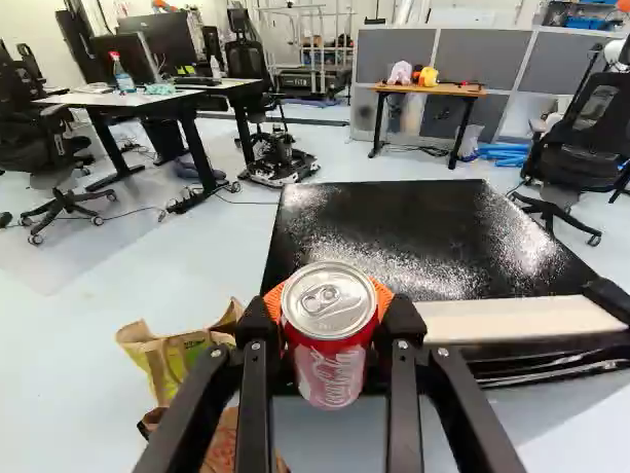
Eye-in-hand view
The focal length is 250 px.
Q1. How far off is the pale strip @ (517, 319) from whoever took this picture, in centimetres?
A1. 26.5

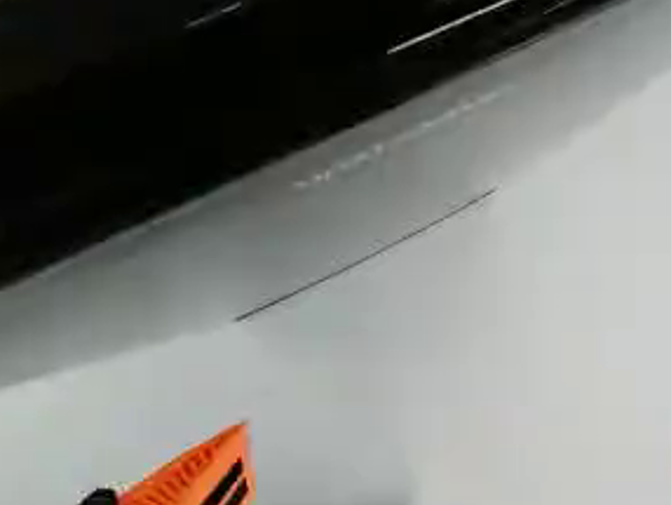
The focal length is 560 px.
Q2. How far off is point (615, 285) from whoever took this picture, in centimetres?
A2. 87.5

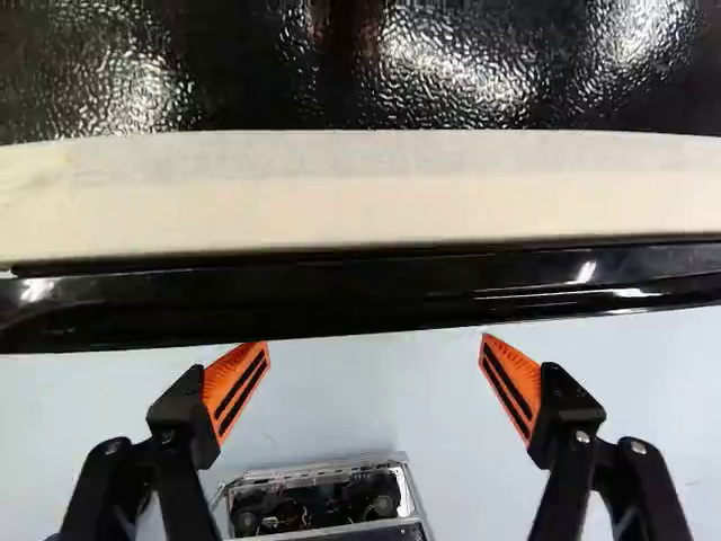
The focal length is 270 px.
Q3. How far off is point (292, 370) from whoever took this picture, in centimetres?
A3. 88.5

